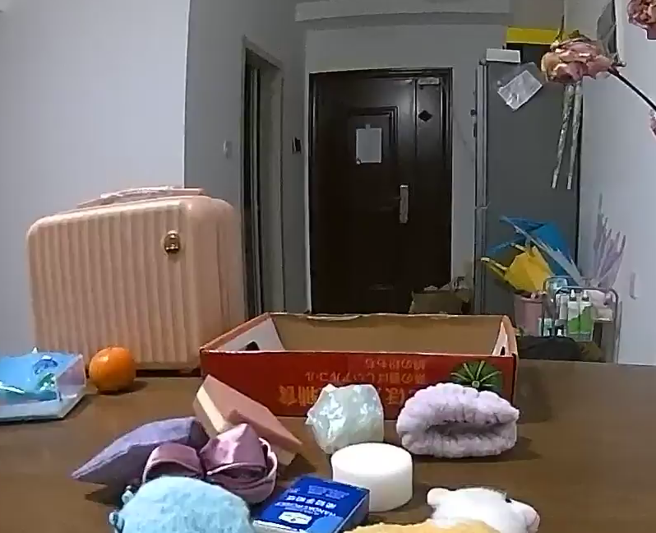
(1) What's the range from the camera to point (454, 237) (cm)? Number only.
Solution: 502.0
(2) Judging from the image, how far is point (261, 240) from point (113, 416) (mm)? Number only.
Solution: 3726
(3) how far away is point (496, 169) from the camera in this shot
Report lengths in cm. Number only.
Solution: 319.5
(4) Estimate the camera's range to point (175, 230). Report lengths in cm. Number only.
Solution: 78.9
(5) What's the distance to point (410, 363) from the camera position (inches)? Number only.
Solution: 23.1
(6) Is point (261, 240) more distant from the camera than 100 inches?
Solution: Yes.
